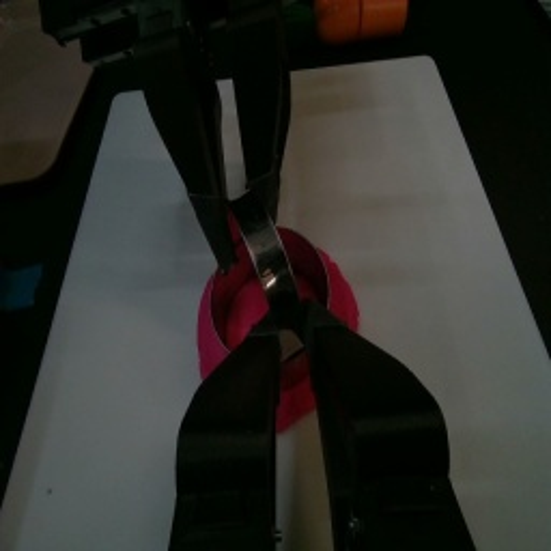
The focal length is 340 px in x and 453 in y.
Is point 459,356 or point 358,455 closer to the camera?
point 358,455

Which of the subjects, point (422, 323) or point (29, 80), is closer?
point (422, 323)

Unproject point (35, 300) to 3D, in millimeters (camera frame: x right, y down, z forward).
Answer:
(-136, 8, 187)

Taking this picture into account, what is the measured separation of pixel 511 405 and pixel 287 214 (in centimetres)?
13.2

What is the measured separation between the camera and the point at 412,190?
0.20 m

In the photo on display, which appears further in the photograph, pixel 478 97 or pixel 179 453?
pixel 478 97

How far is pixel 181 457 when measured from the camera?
2.78 inches

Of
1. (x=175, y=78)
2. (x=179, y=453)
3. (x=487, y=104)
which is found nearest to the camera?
(x=179, y=453)

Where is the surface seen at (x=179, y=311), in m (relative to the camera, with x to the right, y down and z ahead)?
(-0.052, 0.012, 0.178)

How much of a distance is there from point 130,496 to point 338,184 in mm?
164

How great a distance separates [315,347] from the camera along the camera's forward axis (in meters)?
0.11

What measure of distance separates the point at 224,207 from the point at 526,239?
0.17 meters

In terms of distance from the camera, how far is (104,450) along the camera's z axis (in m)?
0.15

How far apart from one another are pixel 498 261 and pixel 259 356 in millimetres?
143

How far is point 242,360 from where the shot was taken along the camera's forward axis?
0.10 metres

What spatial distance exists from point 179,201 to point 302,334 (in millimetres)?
117

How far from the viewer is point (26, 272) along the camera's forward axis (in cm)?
19.4

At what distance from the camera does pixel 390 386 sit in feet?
0.27

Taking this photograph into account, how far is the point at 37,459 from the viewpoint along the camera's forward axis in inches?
5.93

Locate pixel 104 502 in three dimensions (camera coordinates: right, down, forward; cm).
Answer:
(-7.5, 7.2, 14.3)

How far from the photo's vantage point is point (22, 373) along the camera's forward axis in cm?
16.9

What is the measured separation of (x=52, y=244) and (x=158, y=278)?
0.241ft

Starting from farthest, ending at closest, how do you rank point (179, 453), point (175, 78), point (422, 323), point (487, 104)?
point (487, 104) > point (422, 323) > point (175, 78) > point (179, 453)
